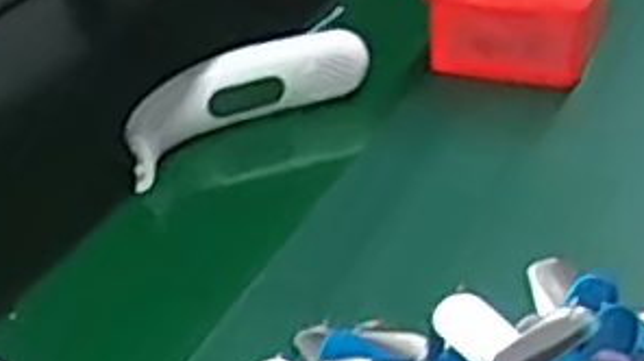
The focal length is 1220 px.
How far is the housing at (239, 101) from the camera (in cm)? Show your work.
Edges: (126, 149), (361, 38)
True span ≈ 18.4 cm
Apparent span = √((361 - 126)² + (149 - 38)²) = 260 px
Distance = focal length × true span / apparent span = 1220 × 18.4 / 260 = 86.3 cm
